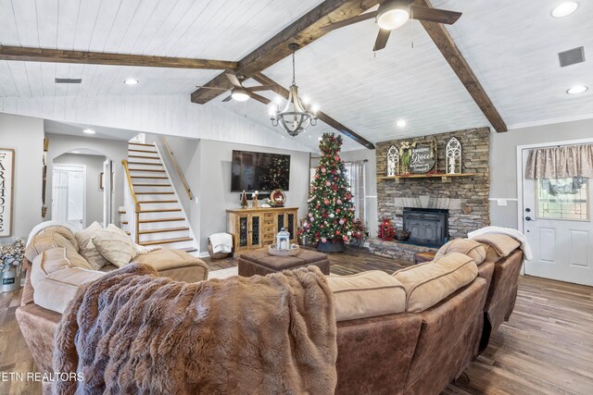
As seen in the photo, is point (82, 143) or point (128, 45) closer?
point (128, 45)

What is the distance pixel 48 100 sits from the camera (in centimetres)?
407

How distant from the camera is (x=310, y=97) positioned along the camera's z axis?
198 inches

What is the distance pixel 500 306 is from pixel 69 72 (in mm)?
4984

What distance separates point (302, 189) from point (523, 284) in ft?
15.7

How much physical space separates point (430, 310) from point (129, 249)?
302cm

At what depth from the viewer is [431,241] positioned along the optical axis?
5551mm

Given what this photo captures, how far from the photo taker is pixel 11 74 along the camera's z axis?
3.07m

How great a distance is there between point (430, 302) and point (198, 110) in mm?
5532

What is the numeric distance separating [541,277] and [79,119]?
7.50 metres

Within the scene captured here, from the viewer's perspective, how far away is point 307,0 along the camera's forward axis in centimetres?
280

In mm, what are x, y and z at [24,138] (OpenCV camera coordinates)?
(-3694, -805, 3891)

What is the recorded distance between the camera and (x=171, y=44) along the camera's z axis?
10.2ft

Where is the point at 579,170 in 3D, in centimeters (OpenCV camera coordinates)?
(403, -38, 407)

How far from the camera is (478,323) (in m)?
1.96

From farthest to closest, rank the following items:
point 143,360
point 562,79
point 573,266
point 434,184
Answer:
1. point 434,184
2. point 573,266
3. point 562,79
4. point 143,360

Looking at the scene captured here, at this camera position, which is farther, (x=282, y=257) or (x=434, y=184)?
(x=434, y=184)

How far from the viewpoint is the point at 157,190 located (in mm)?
6859

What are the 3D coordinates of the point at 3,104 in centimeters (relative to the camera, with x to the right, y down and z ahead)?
(-381, -120, 372)

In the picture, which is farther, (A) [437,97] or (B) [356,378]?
(A) [437,97]

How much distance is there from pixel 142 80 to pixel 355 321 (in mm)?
4462

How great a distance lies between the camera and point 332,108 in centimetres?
532

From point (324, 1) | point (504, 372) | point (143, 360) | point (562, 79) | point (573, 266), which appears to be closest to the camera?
point (143, 360)
